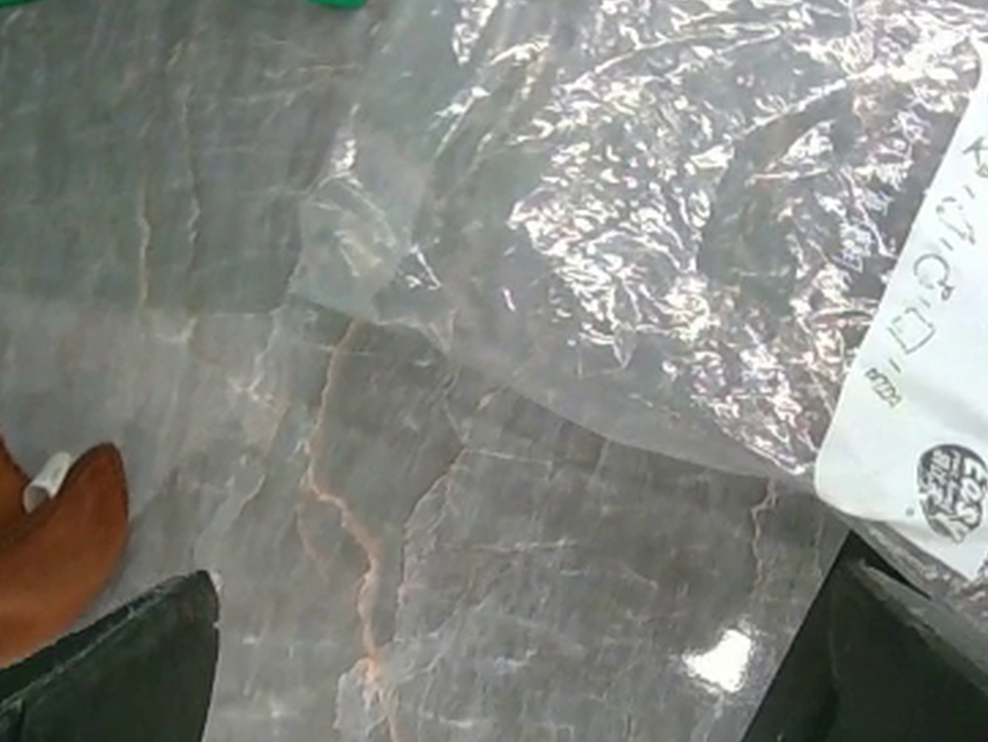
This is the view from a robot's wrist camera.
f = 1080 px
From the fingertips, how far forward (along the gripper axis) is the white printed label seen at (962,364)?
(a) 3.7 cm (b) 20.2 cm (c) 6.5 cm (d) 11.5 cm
(d) 11.5 cm
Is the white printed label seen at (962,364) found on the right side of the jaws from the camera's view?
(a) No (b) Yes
(b) Yes
